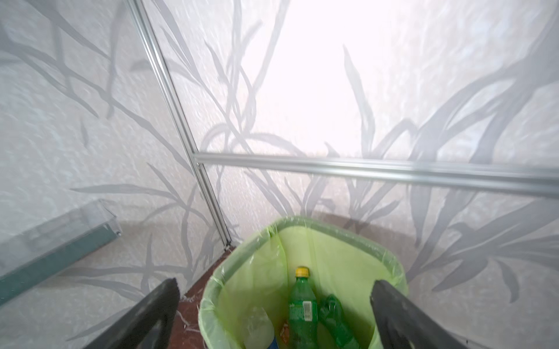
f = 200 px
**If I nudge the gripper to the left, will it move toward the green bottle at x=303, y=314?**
no

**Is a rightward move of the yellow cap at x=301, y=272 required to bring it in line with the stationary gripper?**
no

